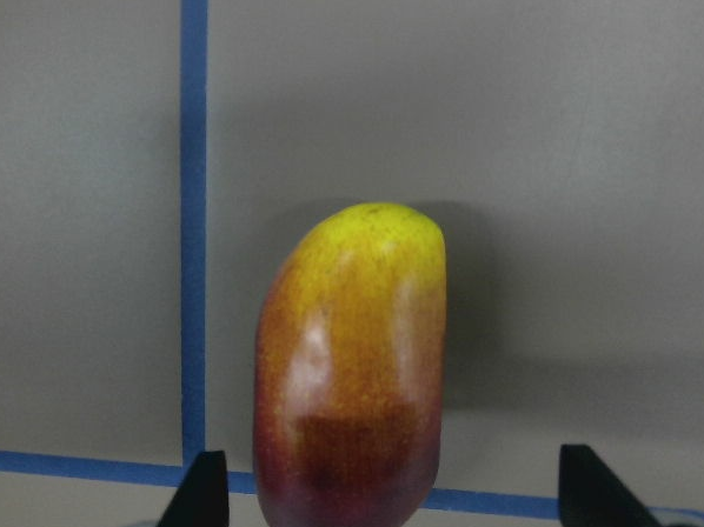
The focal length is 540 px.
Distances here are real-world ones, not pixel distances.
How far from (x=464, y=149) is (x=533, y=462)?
12.8 centimetres

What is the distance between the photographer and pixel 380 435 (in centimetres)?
16.2

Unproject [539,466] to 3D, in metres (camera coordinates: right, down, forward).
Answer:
(0.076, 0.082, 0.221)

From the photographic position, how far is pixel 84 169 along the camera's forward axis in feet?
0.699

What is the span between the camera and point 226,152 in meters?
0.207

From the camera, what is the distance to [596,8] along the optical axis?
18.9 cm

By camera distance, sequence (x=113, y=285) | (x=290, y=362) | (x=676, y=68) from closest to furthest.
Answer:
(x=290, y=362) → (x=676, y=68) → (x=113, y=285)

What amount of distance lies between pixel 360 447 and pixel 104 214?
0.447 feet

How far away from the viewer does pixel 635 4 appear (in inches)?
7.37

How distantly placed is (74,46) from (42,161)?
0.046 metres

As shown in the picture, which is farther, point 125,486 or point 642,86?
point 125,486

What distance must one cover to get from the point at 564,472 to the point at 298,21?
0.557 feet

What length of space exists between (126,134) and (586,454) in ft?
0.623

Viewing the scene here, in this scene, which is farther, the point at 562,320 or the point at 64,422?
the point at 64,422

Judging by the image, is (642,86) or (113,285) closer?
(642,86)

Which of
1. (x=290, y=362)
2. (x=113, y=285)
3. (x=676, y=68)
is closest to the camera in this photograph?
(x=290, y=362)

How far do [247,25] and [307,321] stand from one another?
114 millimetres

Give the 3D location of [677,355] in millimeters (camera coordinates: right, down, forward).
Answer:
(125, 36, 210)

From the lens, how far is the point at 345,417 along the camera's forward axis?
0.160m

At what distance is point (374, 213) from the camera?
17.3cm

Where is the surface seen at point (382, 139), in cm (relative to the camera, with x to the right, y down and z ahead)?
(1.1, -4.6, 20.2)

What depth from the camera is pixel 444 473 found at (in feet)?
0.734

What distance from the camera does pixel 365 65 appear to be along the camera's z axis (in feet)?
0.649
